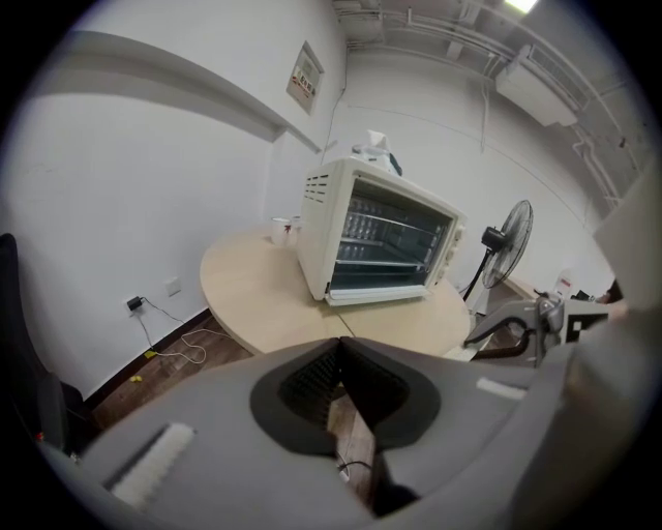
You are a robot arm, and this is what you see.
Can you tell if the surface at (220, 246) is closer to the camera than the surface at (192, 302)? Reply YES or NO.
YES
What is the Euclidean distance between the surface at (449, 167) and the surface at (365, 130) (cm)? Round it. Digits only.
99
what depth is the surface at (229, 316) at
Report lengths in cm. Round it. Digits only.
23
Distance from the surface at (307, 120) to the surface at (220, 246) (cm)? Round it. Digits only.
135
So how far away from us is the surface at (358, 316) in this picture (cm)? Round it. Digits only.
30
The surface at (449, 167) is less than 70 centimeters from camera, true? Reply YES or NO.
NO
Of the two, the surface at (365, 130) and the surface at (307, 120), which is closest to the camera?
surface at (307, 120)
